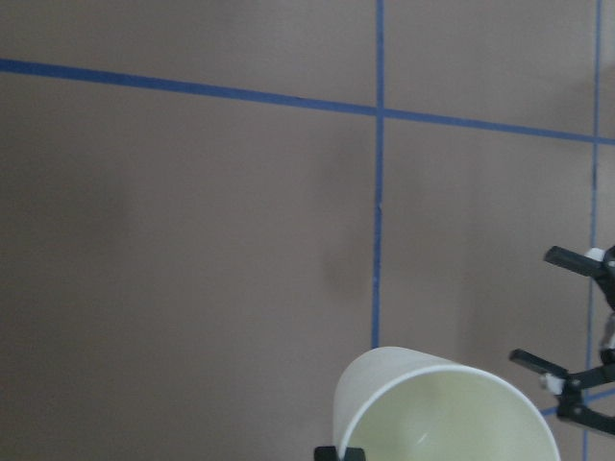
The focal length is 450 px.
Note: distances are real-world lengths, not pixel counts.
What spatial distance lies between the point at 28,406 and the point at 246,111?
30.6cm

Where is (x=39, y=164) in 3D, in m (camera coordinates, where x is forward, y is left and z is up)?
(0.348, 0.209, 0.053)

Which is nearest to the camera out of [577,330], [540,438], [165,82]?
[540,438]

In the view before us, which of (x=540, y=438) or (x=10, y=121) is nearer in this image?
(x=540, y=438)

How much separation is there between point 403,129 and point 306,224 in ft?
0.534

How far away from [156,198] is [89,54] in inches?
4.97

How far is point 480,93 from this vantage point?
1.830 ft

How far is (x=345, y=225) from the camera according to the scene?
47.4 centimetres

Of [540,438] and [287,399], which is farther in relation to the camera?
[287,399]

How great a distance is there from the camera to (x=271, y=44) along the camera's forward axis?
431mm

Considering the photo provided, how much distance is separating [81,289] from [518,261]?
51.9cm

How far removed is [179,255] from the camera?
39.7 cm

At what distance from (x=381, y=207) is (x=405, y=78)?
0.151 m

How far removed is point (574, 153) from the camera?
2.114 feet

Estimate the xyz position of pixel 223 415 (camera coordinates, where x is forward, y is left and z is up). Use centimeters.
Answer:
(41.8, 7.9, -17.1)

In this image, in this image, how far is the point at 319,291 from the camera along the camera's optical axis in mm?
461

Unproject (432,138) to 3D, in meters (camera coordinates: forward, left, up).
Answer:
(0.525, -0.147, 0.111)

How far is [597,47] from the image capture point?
0.664m

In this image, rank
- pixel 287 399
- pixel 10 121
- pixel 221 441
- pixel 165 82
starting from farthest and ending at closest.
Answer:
pixel 287 399, pixel 221 441, pixel 165 82, pixel 10 121

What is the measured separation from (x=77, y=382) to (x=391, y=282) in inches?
12.63

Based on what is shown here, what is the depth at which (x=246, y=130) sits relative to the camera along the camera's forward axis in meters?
0.422

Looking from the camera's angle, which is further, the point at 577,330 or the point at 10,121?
the point at 577,330

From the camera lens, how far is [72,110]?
14.06 inches
